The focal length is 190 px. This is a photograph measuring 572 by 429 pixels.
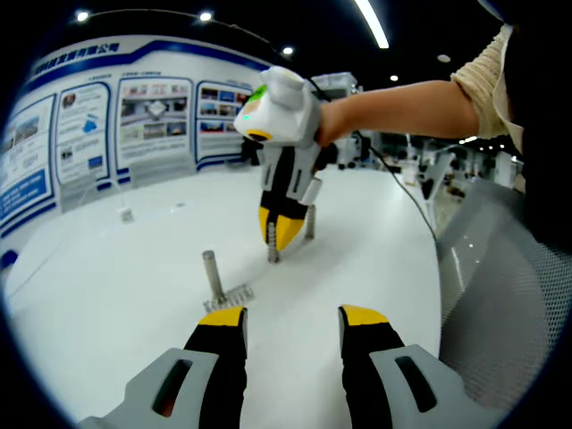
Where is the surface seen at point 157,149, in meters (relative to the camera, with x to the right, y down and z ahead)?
(-1.419, -0.753, 1.590)

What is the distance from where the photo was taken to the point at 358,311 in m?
0.100

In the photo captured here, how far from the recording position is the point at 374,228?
36.0 cm

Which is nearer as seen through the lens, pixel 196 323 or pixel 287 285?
pixel 196 323

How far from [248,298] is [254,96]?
0.688 ft

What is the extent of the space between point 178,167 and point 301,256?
3.540 ft

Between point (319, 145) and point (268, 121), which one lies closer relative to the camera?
point (268, 121)

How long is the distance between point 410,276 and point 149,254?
39.2 centimetres

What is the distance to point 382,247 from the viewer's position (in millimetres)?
289

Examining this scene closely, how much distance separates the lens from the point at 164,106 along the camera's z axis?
1461mm

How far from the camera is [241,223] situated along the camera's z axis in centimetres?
36.9

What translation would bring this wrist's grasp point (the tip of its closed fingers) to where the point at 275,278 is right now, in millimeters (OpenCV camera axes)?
(-19, 12, 104)

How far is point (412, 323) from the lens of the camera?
0.461ft

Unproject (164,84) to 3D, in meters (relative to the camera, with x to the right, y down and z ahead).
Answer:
(-1.378, -1.487, 1.341)

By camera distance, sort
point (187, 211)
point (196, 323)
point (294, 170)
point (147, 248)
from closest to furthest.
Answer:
1. point (196, 323)
2. point (294, 170)
3. point (147, 248)
4. point (187, 211)

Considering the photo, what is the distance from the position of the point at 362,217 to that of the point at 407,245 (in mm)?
143

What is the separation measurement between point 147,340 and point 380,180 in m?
1.120

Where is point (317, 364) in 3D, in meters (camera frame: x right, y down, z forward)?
(0.022, 0.113, 0.115)

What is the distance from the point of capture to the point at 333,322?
157mm

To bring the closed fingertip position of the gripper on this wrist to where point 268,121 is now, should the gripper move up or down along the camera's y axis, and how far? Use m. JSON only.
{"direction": "up", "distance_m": 0.146}

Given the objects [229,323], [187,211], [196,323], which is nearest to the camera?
[229,323]

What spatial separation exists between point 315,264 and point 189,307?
0.167 m

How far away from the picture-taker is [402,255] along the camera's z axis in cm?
26.4

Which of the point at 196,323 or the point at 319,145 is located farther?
the point at 319,145

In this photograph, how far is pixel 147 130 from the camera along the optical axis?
55.67 inches

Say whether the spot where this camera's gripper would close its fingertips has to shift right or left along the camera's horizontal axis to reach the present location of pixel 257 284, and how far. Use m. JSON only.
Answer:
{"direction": "left", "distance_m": 0.039}

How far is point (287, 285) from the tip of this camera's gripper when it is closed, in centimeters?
9.4
